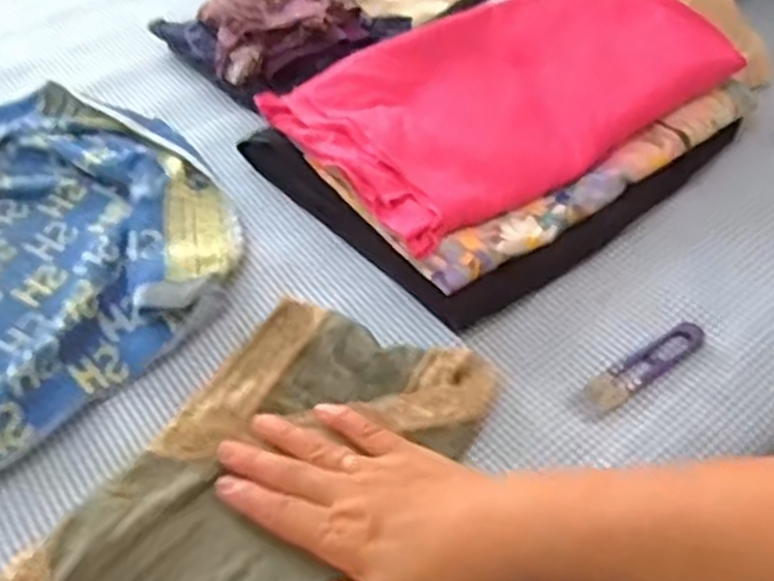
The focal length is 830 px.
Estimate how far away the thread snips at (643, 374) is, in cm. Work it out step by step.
Endpoints: (587, 407), (700, 326)
Real span ≈ 8.7 cm
Apparent span = sqrt((700 - 587)^2 + (407 - 326)^2) = 139 px
Distance = focal length * real span / apparent span = 830 * 8.7 / 139 = 51.9 cm
